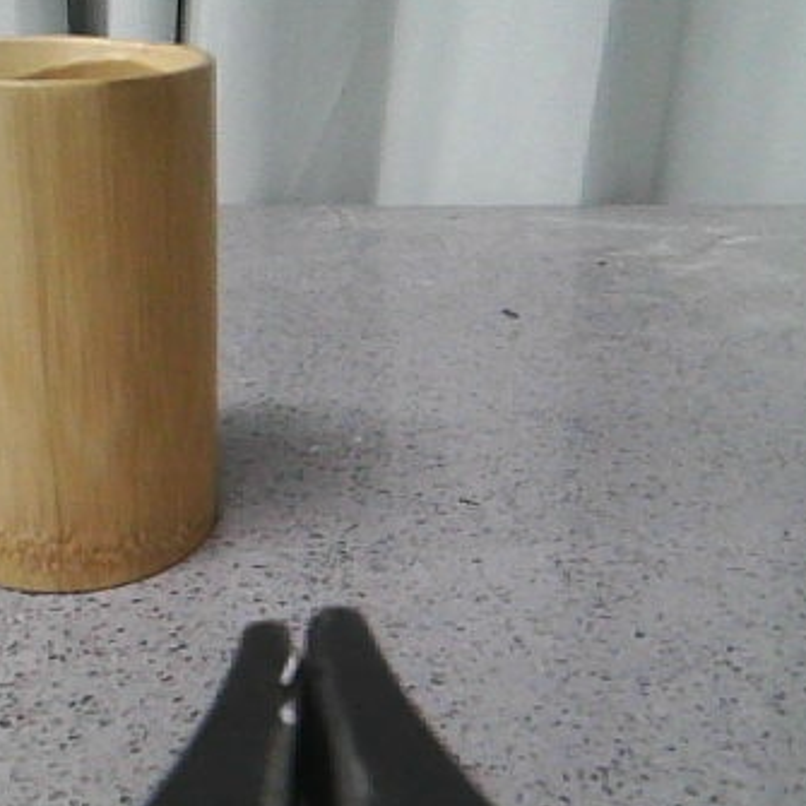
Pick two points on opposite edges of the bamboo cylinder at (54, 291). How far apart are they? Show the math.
Physical size ≈ 14.9 cm
Endpoints: (45, 38), (65, 593)
Size in pixels = √((65 - 45)² + (593 - 38)²) = 555 px
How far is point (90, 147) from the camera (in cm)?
25.9
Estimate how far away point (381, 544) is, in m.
0.33
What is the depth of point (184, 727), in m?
0.26
